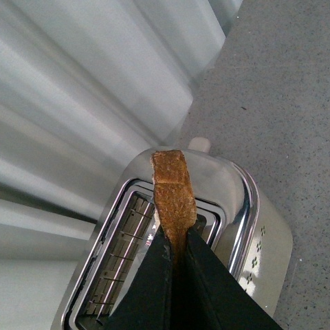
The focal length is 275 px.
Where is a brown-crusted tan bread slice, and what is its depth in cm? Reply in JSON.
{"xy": [173, 192], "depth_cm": 9.7}
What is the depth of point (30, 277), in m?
0.357
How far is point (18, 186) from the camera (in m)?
0.348
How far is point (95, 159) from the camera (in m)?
0.462
